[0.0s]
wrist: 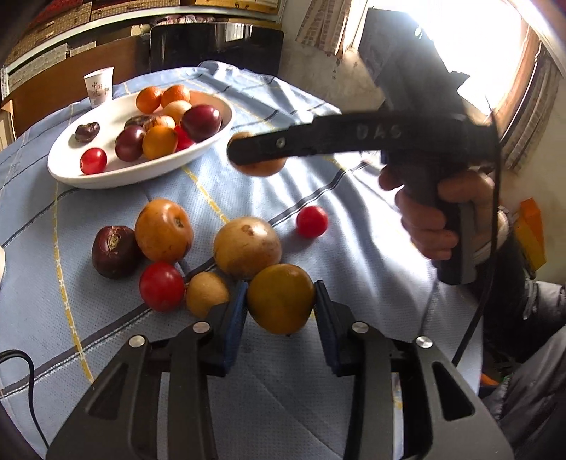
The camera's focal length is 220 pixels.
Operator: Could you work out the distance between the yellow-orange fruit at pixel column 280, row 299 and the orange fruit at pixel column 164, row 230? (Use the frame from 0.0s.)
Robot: 0.082 m
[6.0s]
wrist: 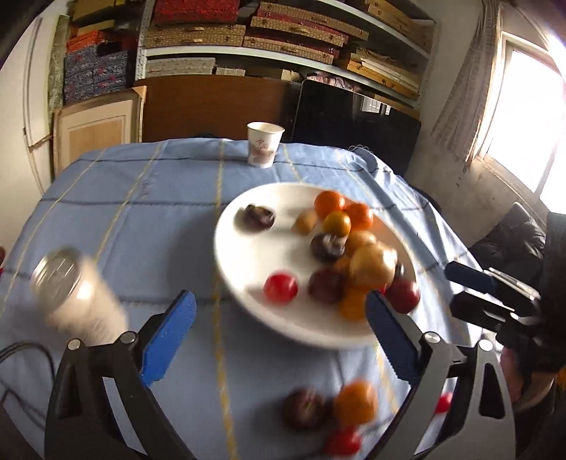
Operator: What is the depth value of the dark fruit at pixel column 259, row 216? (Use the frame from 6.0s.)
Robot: 0.268 m
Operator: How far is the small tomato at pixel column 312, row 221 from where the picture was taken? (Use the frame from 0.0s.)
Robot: 0.177 m
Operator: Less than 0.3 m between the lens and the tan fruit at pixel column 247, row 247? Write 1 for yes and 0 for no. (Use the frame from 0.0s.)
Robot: 1
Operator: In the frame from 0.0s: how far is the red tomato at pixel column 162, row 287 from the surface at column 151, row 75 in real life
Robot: 0.623 m
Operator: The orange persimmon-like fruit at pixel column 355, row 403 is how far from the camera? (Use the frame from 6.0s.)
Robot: 0.120 m
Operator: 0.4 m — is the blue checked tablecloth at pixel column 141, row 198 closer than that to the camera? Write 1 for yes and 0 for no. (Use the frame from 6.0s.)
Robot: 1
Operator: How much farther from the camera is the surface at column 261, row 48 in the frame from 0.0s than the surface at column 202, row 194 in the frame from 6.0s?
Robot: 0.765 m
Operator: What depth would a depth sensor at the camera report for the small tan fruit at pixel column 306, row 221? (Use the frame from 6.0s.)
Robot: 0.298 m
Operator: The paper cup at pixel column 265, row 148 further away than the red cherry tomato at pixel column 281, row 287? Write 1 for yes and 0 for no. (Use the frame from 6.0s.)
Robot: 1
